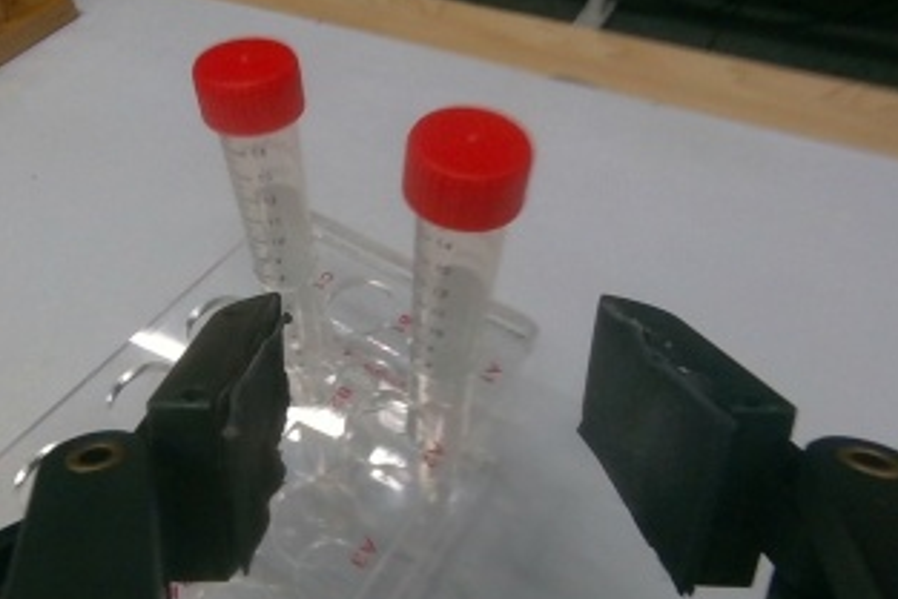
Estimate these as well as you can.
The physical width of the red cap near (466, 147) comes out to 20 mm.
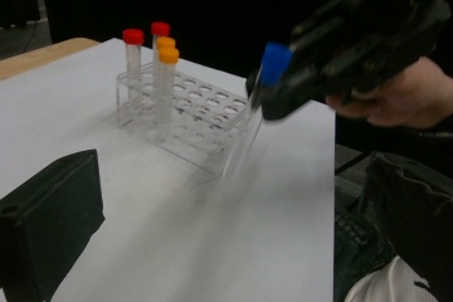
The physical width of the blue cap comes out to 15 mm.
